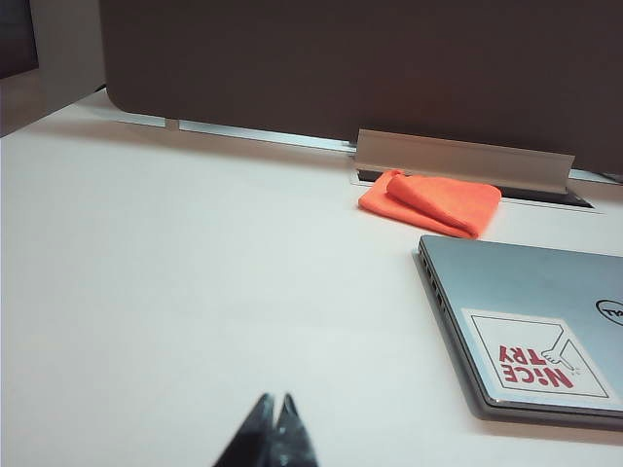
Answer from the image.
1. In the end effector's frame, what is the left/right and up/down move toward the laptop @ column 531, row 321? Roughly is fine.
Right by 19 centimeters and down by 17 centimeters.
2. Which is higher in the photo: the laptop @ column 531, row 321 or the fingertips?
The laptop @ column 531, row 321.
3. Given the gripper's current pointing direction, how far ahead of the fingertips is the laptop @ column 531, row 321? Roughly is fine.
23 centimeters.
